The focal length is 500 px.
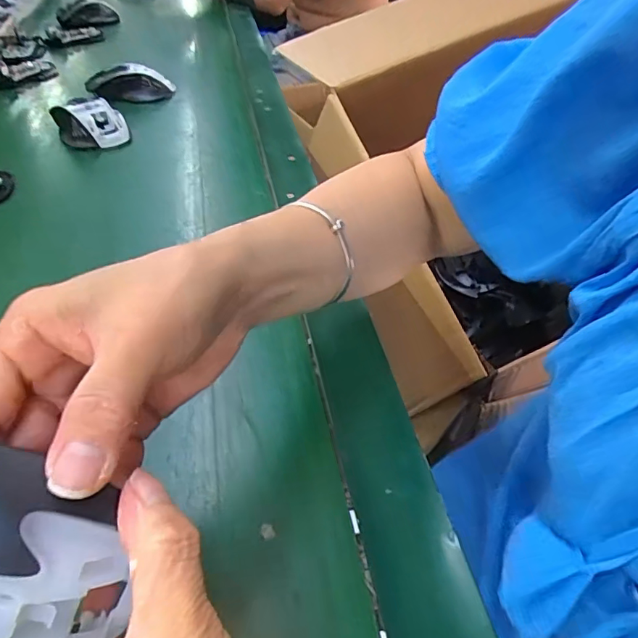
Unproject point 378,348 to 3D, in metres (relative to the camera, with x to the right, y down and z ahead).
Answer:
(0.042, 0.021, 0.358)

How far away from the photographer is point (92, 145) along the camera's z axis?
0.575 metres

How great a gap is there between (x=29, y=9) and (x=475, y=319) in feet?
3.890

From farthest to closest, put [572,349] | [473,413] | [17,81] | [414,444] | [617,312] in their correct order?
[17,81] → [473,413] → [414,444] → [572,349] → [617,312]

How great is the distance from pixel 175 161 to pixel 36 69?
36.6 centimetres

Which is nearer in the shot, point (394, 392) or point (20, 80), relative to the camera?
point (394, 392)

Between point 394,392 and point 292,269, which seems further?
point 394,392

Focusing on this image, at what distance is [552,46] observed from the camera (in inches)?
9.59

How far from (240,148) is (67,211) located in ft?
0.689

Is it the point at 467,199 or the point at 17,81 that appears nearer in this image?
the point at 467,199

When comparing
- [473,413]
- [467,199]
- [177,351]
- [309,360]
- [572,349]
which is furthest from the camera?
[473,413]

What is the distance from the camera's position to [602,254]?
0.214m

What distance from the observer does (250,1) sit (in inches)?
47.51

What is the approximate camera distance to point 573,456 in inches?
8.61

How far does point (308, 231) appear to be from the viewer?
0.266m

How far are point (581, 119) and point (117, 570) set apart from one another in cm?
24.7

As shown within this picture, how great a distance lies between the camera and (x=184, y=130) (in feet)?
2.101

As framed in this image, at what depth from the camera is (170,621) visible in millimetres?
135

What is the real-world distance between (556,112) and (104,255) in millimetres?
504

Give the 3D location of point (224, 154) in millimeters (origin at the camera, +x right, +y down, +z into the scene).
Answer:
(-112, -196, 596)

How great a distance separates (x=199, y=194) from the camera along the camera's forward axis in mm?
507

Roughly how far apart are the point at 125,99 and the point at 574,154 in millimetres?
640

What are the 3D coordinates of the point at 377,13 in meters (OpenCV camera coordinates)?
(0.083, -0.433, 0.711)
